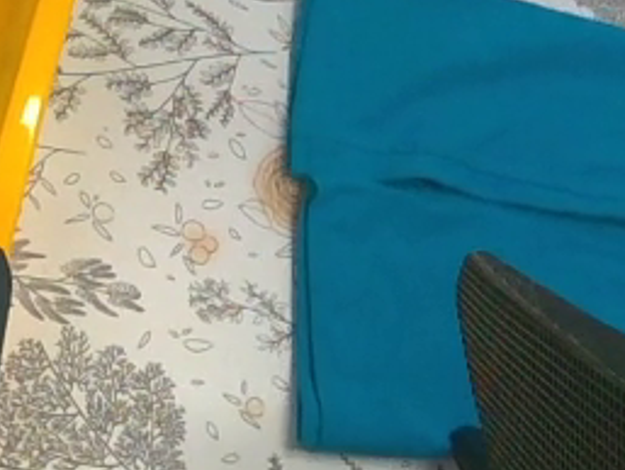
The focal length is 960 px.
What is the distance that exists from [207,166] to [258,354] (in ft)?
0.256

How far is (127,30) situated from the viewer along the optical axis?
39.1cm

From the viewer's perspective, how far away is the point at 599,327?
112 mm

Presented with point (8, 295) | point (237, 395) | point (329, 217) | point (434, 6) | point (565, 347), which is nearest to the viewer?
point (565, 347)

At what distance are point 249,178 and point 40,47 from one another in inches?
4.54

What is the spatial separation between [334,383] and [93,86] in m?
0.152

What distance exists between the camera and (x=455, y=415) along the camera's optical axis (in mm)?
397

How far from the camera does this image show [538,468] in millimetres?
114

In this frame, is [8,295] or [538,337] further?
[8,295]

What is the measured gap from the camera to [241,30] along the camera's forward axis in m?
0.413

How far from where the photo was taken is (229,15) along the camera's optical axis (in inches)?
16.26

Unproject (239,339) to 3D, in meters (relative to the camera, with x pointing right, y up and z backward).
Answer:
(-0.029, -0.040, -0.374)

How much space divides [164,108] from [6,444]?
145 mm

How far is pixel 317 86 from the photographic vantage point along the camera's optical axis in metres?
0.416

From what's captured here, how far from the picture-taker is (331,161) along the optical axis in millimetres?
405

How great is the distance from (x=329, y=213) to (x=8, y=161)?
14.9 centimetres

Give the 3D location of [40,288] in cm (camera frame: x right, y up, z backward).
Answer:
(-10.0, -2.0, -34.7)

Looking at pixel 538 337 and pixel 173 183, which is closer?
pixel 538 337

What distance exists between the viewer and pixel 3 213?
0.287 m

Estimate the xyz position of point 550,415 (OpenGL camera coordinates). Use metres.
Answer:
(0.026, -0.020, -0.109)

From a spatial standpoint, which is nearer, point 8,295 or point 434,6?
point 8,295

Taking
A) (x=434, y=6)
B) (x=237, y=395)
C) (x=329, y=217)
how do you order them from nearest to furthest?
(x=237, y=395) → (x=329, y=217) → (x=434, y=6)

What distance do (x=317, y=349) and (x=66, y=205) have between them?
0.368 feet
